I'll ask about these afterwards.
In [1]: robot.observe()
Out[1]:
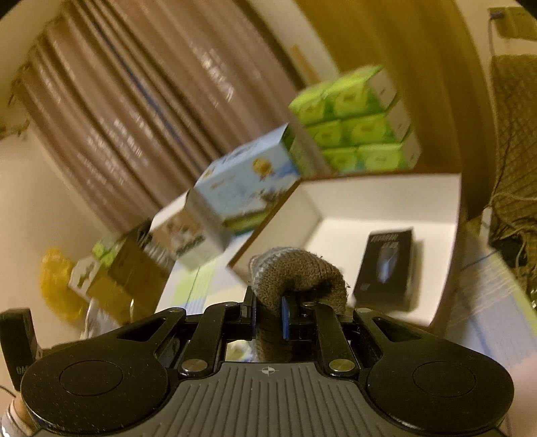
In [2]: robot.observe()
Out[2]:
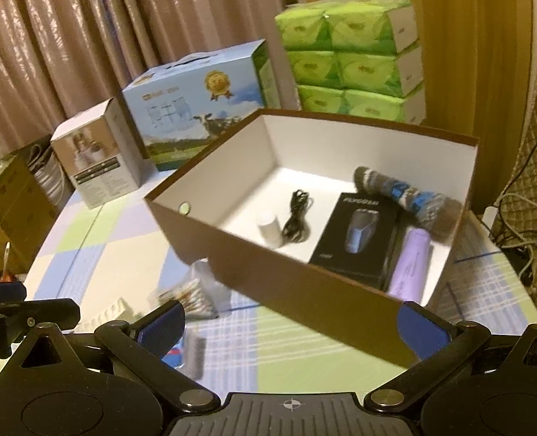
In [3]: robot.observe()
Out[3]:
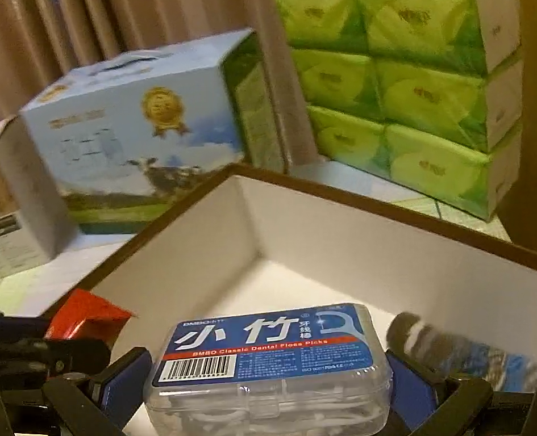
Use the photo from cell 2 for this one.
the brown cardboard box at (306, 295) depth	11 in
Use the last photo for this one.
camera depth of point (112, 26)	48 in
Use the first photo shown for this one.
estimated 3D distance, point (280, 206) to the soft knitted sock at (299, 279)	16 in
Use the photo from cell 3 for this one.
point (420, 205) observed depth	18 in
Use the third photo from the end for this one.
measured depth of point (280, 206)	20 in
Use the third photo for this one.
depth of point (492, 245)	10 in
